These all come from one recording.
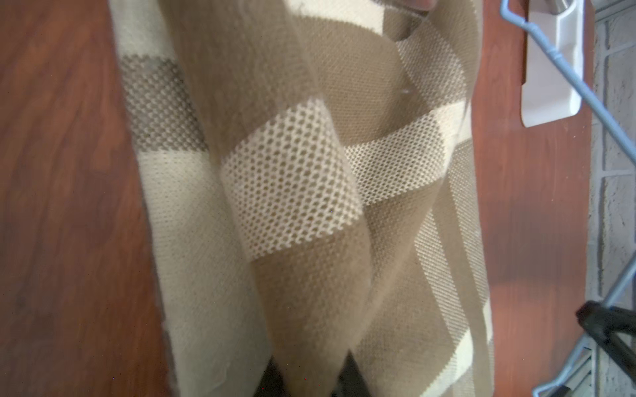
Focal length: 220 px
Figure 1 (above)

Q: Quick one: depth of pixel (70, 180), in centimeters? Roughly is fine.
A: The camera is 8 centimetres from pixel (70, 180).
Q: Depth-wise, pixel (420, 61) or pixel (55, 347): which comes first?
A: Closer: pixel (55, 347)
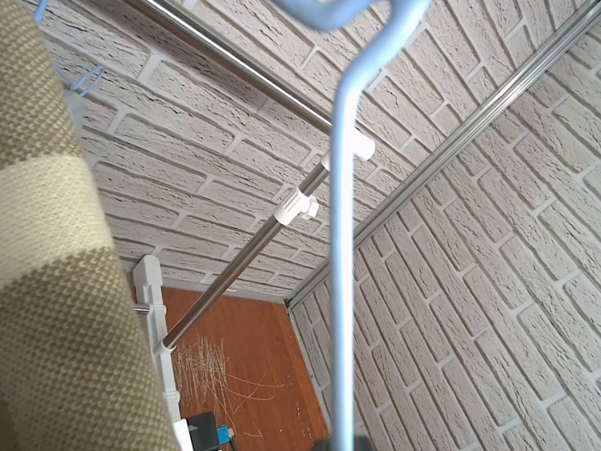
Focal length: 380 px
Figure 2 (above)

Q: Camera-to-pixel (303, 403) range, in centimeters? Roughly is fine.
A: About 85 centimetres.
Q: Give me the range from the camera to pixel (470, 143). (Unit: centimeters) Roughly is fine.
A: 81 centimetres or so.
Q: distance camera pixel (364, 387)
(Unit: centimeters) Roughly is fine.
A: Looks like 86 centimetres.
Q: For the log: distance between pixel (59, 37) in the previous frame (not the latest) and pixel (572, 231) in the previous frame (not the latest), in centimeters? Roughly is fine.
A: About 66 centimetres.
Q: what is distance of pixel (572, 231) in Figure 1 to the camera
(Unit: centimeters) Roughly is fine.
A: 41 centimetres.
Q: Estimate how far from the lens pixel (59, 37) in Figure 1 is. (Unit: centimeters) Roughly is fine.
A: Its depth is about 7 centimetres.
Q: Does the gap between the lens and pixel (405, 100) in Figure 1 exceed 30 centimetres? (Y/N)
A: N
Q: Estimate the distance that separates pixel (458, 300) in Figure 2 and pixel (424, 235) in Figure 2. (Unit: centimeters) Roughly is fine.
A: Estimated: 16 centimetres.
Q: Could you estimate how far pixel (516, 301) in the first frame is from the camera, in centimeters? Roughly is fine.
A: Pixel (516, 301) in the first frame sits about 27 centimetres away.
